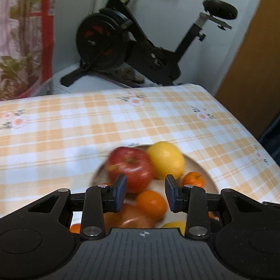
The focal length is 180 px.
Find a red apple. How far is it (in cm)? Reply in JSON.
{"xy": [132, 165], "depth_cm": 21.9}
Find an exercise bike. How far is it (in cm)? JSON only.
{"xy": [125, 45], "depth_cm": 109.1}
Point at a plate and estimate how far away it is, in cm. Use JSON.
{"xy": [206, 177], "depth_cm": 27.5}
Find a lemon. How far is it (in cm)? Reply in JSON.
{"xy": [167, 159], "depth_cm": 25.0}
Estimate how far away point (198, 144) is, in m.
0.363
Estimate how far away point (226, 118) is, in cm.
46.2
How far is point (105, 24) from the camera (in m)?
1.026
